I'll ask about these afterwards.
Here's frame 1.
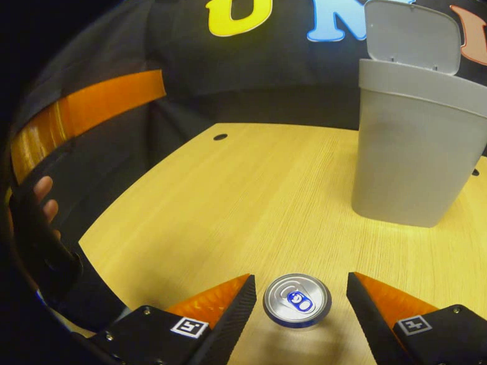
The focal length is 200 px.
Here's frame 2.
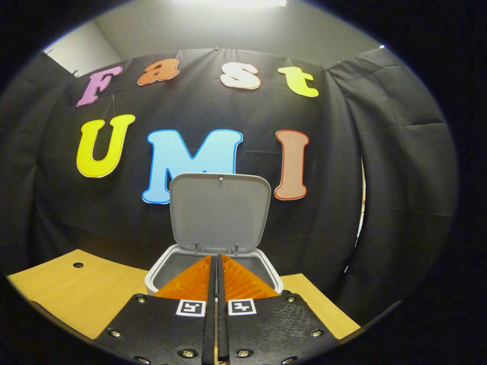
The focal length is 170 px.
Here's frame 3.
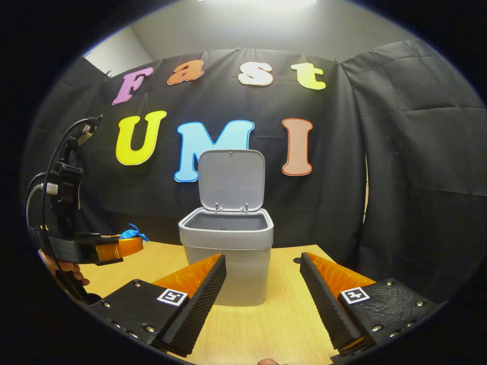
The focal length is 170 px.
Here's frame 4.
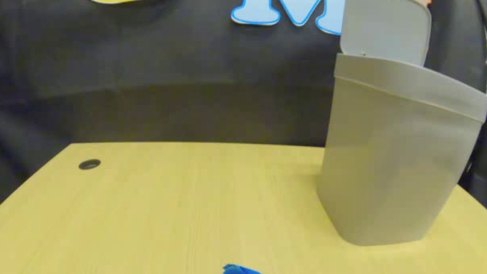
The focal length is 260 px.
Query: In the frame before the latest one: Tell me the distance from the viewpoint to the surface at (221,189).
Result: Approx. 18.4 inches.
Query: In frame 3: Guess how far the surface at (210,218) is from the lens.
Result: Approx. 18.7 inches.
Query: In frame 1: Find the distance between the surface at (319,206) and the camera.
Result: Approx. 13.1 inches.
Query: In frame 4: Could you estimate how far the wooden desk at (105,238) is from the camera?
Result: Approx. 13.0 inches.
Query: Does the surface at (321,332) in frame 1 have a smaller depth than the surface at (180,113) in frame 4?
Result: Yes.
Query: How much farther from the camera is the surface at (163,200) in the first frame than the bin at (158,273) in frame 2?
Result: 10.3 inches.
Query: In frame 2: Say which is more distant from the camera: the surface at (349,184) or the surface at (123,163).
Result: The surface at (349,184).
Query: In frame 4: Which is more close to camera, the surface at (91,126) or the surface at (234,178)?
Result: The surface at (234,178).
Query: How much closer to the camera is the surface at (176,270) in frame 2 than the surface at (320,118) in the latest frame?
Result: 17.1 inches.
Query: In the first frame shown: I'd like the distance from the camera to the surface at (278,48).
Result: Approx. 19.6 inches.
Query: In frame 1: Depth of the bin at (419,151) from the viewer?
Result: Approx. 7.0 inches.
